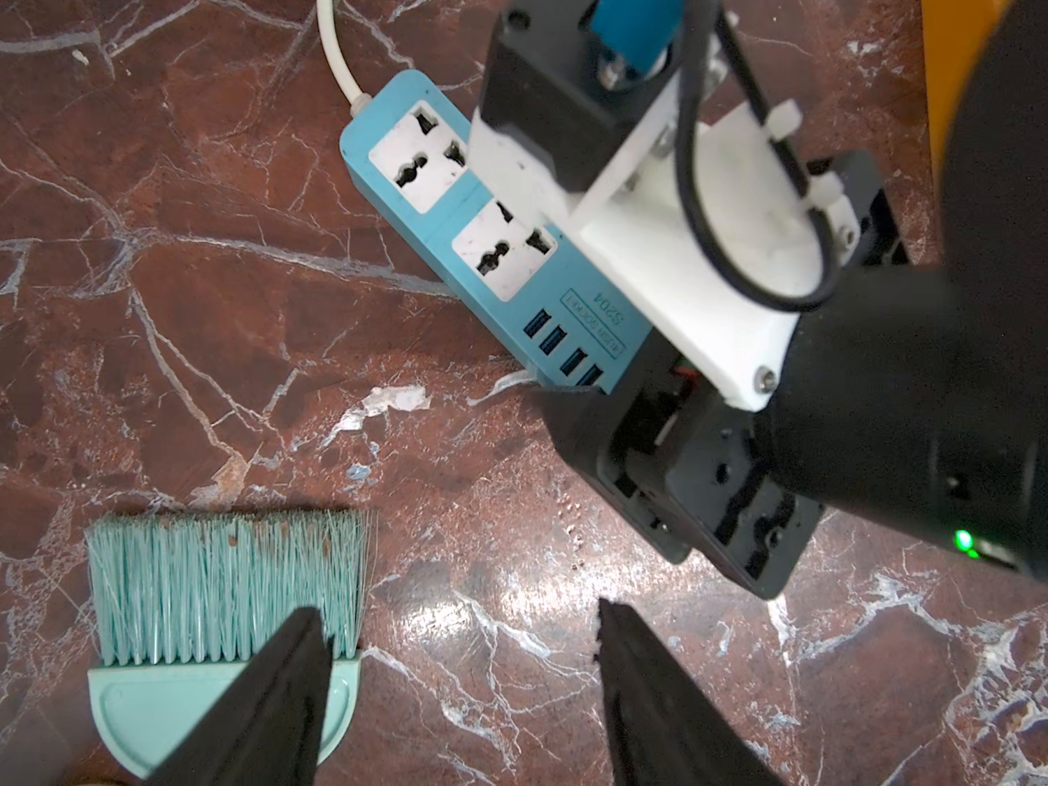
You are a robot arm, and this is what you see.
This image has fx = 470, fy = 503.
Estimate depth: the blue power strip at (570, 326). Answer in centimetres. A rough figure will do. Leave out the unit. 20
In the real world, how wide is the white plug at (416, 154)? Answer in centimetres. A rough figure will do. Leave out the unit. 3
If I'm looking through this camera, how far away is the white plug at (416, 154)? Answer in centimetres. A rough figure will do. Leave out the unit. 20
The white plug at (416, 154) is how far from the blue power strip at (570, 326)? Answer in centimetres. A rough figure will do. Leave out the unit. 9
